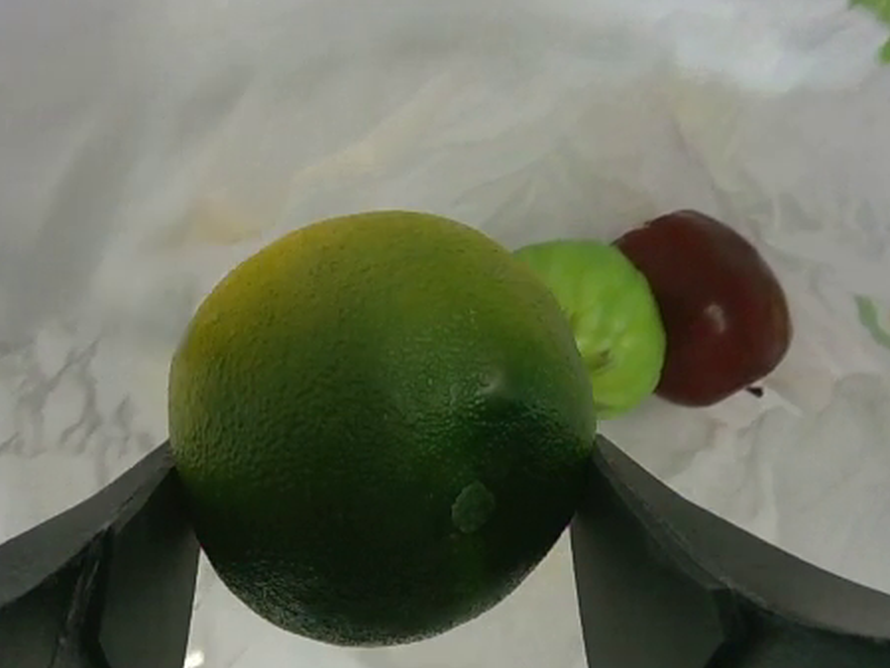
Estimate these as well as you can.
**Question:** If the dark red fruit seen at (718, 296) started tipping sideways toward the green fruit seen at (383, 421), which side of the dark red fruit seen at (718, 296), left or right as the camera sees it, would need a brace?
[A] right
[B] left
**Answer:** B

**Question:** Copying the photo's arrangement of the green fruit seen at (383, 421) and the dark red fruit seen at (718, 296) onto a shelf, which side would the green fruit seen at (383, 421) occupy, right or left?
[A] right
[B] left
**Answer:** B

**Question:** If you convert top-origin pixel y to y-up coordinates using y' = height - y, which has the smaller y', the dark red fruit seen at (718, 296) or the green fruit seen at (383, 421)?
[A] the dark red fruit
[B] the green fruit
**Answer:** B

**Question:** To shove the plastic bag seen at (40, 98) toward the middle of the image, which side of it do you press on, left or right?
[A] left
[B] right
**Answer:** A

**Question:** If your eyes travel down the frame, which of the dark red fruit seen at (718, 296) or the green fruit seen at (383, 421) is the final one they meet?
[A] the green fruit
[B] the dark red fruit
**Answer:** A

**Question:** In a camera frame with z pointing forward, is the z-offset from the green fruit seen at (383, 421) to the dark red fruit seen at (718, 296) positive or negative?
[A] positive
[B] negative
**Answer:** A

